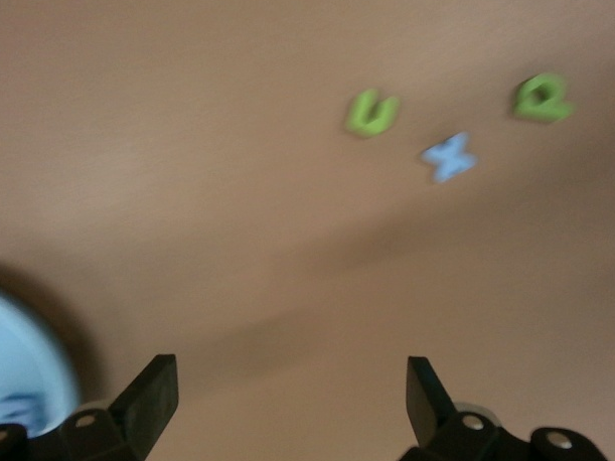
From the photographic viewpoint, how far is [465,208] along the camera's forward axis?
0.263 metres

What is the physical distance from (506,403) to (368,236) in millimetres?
173

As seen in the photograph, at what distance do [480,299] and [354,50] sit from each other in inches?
7.53

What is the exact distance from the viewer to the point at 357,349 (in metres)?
0.287

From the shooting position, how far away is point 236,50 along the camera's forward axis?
244mm

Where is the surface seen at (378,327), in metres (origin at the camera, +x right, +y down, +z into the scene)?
(0.052, 0.071, 0.283)

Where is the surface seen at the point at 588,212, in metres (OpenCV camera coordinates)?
(0.194, -0.012, 0.263)

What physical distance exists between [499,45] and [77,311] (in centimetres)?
33.8

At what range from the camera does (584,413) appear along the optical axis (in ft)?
0.973

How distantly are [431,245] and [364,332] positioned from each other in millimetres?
80

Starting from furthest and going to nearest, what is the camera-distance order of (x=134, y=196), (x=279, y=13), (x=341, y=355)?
(x=341, y=355) → (x=134, y=196) → (x=279, y=13)

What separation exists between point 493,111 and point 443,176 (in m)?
0.053

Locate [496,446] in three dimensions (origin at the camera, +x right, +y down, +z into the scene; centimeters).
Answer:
(4.8, 5.5, 9.7)

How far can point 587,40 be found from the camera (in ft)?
0.784

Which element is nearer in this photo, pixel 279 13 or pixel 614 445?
pixel 279 13

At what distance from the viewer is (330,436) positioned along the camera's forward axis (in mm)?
304

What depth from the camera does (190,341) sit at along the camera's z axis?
288mm

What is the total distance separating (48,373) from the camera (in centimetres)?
27.6

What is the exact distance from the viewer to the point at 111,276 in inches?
10.91

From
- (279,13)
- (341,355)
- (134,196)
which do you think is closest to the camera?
(279,13)

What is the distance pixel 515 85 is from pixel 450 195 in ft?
0.264

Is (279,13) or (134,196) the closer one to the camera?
(279,13)

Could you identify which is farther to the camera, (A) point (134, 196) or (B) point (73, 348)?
(B) point (73, 348)
